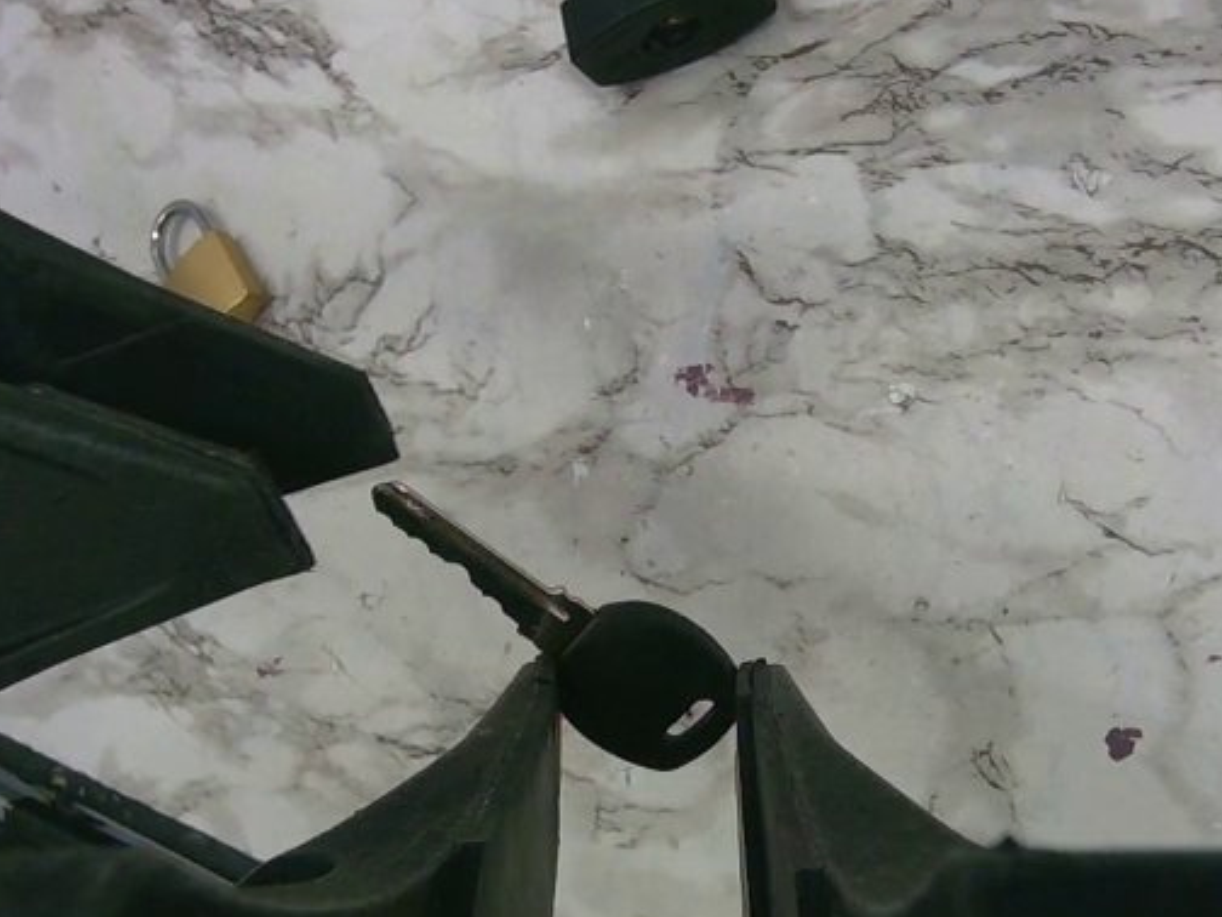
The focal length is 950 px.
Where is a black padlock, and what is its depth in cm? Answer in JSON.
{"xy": [631, 25], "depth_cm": 25.0}
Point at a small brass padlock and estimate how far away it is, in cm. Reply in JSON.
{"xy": [209, 272], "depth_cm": 33.7}
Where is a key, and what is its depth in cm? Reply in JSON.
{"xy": [646, 680], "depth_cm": 14.3}
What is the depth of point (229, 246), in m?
0.34
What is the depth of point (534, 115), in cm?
29.2
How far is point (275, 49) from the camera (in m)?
0.33
